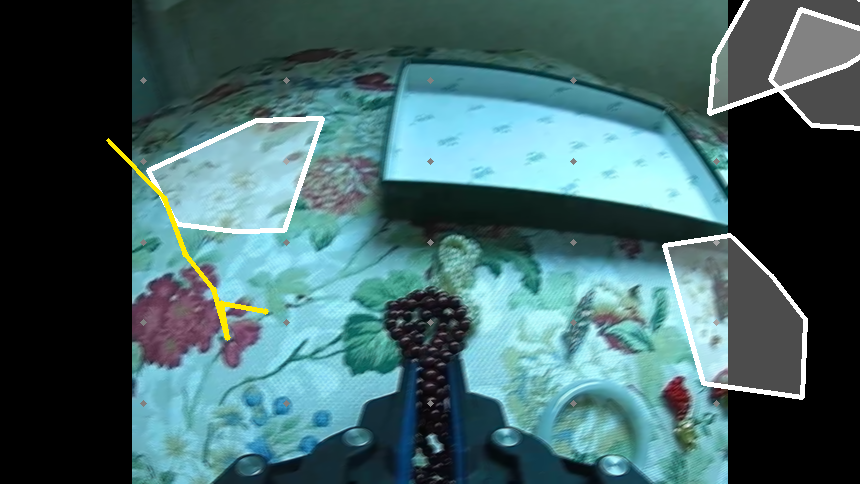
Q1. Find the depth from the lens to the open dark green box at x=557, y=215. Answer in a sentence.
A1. Looking through the camera, the open dark green box at x=557, y=215 is about 0.224 m away.

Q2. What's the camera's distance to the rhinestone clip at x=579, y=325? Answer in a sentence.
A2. The estimated depth of the rhinestone clip at x=579, y=325 from the camera is 0.189 m.

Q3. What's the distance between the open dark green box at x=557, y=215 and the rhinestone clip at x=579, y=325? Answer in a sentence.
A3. From the open dark green box at x=557, y=215 to the rhinestone clip at x=579, y=325 it is 0.076 m.

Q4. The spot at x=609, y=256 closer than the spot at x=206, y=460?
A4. no

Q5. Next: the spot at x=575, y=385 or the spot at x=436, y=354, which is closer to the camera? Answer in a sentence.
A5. Between the spot at x=575, y=385 and the spot at x=436, y=354, the one that comes first in depth is the spot at x=436, y=354.

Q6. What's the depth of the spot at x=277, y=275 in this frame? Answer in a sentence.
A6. The spot at x=277, y=275 lies at roughly 0.201 m from the camera.

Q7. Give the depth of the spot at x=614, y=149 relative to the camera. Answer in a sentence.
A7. The camera's distance to the spot at x=614, y=149 comes out to 0.317 m.

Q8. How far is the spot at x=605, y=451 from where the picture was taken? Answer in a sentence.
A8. The camera is separated from the spot at x=605, y=451 by 0.142 m.

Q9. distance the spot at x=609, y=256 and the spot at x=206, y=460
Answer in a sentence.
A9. From the spot at x=609, y=256 to the spot at x=206, y=460 it is 0.287 m.

